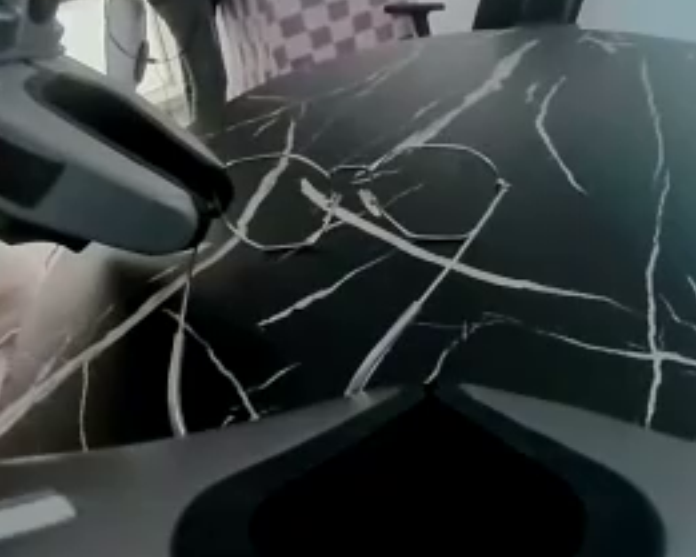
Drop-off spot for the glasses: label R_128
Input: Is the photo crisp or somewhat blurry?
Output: Somewhat blurry
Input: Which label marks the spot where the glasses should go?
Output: R_128
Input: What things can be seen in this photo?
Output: A pair of thin-framed glasses on a black table with pale veins, parts of a gripper, and a checkered fabric in the background.
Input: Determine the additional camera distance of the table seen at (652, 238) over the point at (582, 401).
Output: 3.7 cm.
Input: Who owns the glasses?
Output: Can't tell from the photo
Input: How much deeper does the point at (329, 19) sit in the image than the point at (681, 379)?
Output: 110.0 cm.
